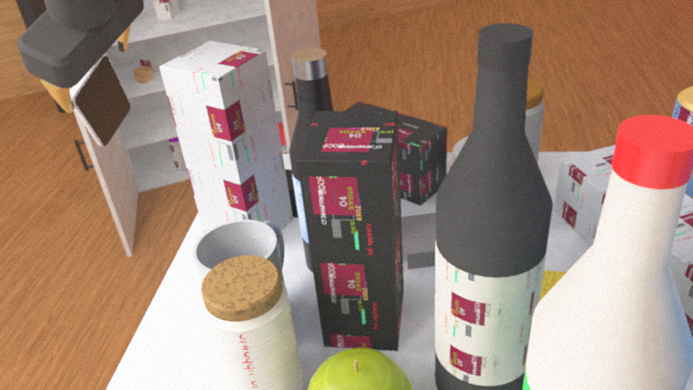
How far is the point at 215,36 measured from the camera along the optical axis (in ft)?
7.80

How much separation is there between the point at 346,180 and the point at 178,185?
6.417 ft

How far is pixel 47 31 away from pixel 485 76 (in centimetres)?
42.7

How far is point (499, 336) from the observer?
429mm

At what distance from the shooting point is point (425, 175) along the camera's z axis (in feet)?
2.31

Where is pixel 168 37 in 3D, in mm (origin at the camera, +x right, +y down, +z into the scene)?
(-676, -597, 2310)

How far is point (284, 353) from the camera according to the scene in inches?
18.40

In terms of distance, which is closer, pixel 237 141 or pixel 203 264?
pixel 203 264

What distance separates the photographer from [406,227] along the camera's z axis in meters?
0.66

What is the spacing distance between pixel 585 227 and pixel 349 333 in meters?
0.28

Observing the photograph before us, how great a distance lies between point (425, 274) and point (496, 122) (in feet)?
0.96

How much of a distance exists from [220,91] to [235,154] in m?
0.07

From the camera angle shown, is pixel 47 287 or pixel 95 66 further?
pixel 47 287

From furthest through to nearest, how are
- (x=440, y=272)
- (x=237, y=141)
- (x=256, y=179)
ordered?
(x=256, y=179) → (x=237, y=141) → (x=440, y=272)

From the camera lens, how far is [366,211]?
0.46 meters

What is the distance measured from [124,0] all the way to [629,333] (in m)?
0.55

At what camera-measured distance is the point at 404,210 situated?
2.349ft

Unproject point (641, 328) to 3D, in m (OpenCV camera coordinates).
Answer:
(0.131, 0.059, 0.270)

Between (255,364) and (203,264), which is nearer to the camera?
(255,364)

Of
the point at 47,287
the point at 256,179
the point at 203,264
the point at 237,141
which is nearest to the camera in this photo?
the point at 203,264

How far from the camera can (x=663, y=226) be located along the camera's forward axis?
0.25 m

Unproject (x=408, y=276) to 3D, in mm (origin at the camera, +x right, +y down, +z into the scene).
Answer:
(64, 83, 623)

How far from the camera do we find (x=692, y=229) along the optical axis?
54.1 cm
